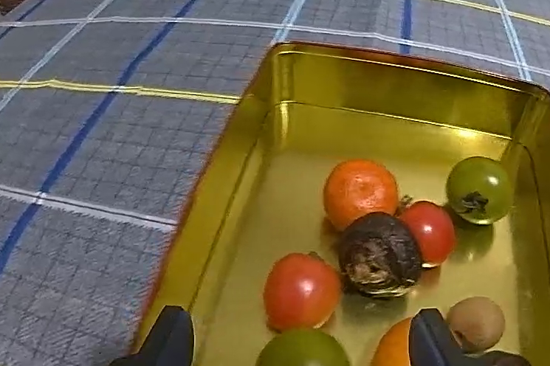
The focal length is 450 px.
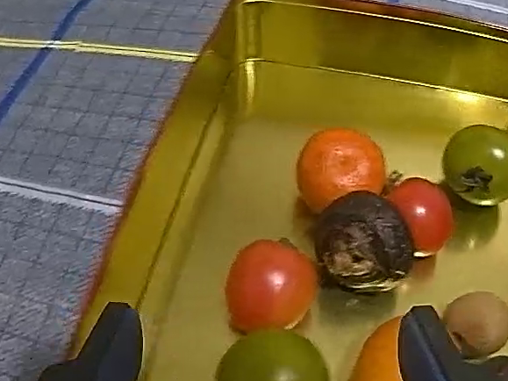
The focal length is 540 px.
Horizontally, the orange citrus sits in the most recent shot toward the right.
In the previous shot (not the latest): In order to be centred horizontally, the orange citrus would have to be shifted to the left.
